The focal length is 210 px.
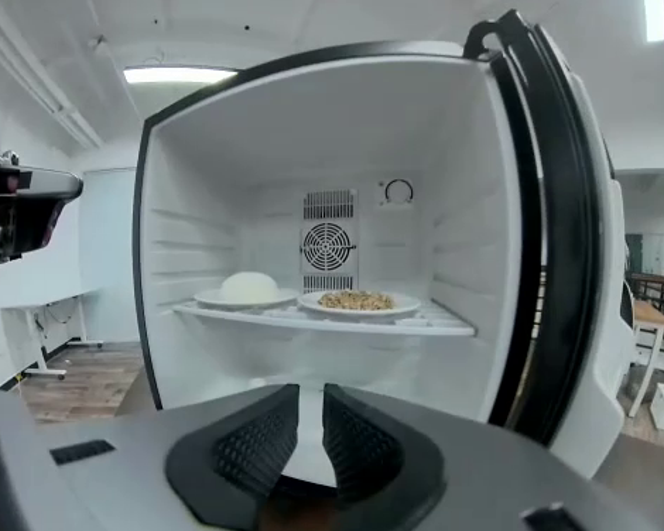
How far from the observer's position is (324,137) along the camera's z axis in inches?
10.45

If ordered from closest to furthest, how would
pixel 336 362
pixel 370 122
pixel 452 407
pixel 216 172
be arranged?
pixel 452 407
pixel 370 122
pixel 216 172
pixel 336 362

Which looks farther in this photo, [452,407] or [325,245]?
[325,245]

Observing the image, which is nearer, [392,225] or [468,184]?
[468,184]

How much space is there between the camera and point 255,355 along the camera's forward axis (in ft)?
1.311

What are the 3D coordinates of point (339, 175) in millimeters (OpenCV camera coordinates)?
(15, -157, 360)

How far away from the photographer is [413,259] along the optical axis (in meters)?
0.344

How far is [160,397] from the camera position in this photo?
20.8 centimetres

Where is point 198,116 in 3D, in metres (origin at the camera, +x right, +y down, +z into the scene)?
(-0.149, -0.176, 0.193)

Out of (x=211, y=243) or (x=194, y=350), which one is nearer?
(x=194, y=350)

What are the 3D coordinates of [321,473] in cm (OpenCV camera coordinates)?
(-0.7, 23.0, 17.4)

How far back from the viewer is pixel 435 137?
9.69 inches

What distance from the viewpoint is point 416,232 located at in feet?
1.120

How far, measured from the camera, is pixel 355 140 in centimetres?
27.3

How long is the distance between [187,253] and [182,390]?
8.07 inches

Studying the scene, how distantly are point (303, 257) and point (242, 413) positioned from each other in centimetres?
31.8

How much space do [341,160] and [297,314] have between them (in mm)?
252

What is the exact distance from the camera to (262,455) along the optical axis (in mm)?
68

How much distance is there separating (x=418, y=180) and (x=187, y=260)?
38.4 centimetres

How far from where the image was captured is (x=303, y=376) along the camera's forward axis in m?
0.379

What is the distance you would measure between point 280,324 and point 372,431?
0.158 meters

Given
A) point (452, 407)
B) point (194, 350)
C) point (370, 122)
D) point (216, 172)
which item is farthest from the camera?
point (216, 172)

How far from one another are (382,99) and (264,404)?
0.890 feet
